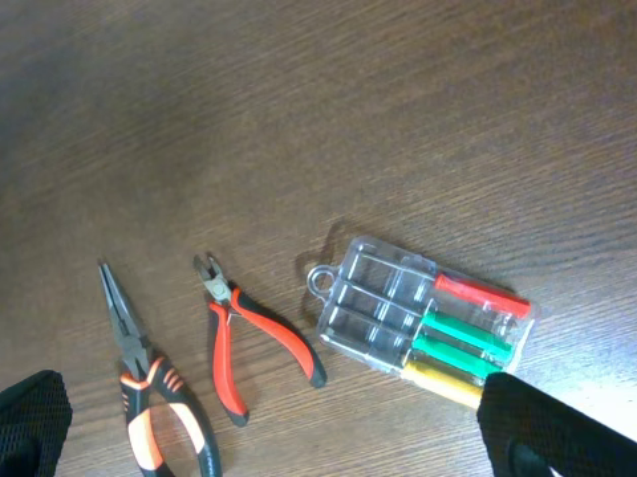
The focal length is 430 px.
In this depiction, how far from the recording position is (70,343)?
0.972 feet

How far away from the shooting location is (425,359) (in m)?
0.265

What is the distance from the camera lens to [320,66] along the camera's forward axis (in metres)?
0.283

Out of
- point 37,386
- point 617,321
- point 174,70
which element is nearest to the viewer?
point 37,386

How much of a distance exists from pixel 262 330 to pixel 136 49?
21.8cm

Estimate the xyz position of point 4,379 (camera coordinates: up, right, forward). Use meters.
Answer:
(-0.107, -0.237, 0.300)

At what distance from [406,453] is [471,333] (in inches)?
3.46

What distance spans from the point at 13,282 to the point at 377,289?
267mm

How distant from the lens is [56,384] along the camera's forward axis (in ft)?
0.284

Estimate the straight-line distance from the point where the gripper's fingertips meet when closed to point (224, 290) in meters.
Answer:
0.190

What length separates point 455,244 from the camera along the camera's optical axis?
275mm

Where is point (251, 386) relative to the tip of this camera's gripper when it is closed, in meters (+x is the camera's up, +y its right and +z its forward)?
(-0.064, -0.035, 0.191)

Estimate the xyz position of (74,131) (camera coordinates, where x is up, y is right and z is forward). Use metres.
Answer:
(0.079, -0.179, 0.298)

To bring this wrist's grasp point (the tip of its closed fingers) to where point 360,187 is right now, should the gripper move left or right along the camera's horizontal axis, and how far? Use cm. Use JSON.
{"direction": "right", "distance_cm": 3.7}

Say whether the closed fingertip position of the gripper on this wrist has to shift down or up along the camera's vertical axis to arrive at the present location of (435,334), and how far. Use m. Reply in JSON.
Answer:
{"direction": "down", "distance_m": 0.024}

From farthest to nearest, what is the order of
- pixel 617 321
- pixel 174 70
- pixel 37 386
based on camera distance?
pixel 174 70, pixel 617 321, pixel 37 386

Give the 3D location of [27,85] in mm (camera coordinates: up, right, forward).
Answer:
(116, -220, 301)

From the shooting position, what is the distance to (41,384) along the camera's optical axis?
0.264 feet

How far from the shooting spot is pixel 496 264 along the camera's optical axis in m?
0.273

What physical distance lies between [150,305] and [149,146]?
112 millimetres

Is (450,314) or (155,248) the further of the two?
(155,248)

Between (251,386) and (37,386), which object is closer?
(37,386)

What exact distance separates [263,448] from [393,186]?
0.192 metres

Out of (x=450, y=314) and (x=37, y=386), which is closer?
(x=37, y=386)

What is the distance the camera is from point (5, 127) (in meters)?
0.302

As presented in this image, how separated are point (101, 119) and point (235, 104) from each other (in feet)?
0.331

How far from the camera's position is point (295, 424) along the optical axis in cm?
28.2
